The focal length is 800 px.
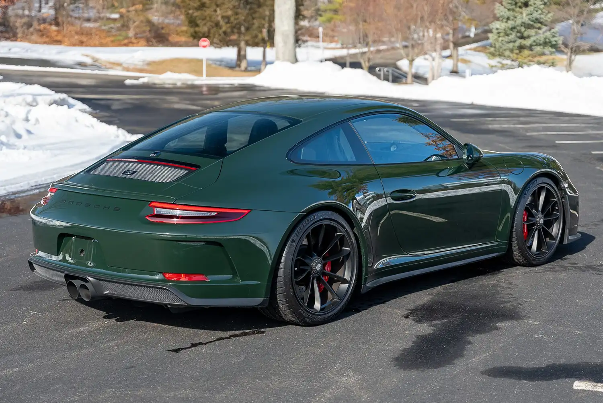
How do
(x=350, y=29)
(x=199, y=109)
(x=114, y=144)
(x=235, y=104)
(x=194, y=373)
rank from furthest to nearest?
(x=350, y=29)
(x=199, y=109)
(x=114, y=144)
(x=235, y=104)
(x=194, y=373)

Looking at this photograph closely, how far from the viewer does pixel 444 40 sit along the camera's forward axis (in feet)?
210

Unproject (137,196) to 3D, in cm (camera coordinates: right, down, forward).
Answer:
(-95, -3, 462)

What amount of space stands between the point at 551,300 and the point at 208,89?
90.0 ft

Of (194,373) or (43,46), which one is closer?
(194,373)

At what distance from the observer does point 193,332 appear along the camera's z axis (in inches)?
193

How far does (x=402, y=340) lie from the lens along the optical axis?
4.76 metres

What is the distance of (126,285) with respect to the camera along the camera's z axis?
454 cm

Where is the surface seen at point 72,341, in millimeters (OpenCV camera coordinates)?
(-1352, 829, 4715)

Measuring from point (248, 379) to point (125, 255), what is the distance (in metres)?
1.05

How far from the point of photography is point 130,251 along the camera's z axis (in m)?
4.53

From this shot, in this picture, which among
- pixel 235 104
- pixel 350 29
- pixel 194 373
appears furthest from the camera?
pixel 350 29

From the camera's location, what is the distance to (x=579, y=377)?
414cm

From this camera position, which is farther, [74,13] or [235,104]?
[74,13]

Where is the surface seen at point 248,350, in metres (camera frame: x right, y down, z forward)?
(-0.30, 0.86, 4.57)

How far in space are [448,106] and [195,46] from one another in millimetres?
53154

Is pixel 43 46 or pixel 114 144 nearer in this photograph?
pixel 114 144

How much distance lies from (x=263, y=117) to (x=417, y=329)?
1750mm

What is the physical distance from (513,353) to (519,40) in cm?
4805

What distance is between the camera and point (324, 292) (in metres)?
5.12

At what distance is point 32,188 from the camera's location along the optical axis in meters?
10.3

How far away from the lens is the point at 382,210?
5.32 metres

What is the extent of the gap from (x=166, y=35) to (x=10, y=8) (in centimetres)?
1408
